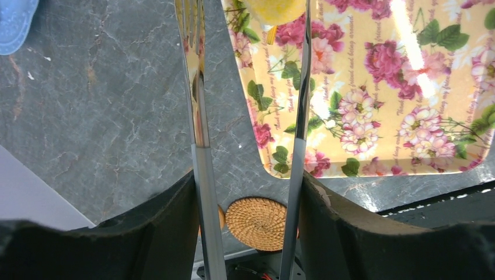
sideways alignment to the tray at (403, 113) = Right: 15 cm
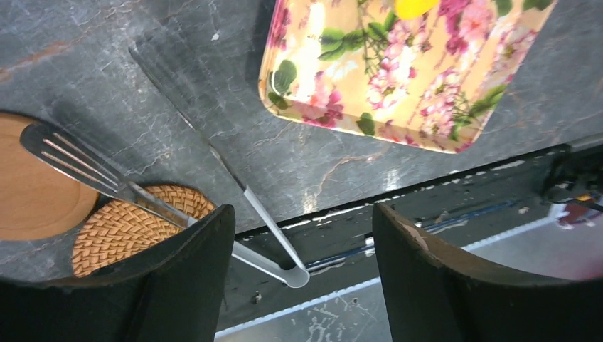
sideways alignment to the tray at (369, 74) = Right: 5 cm
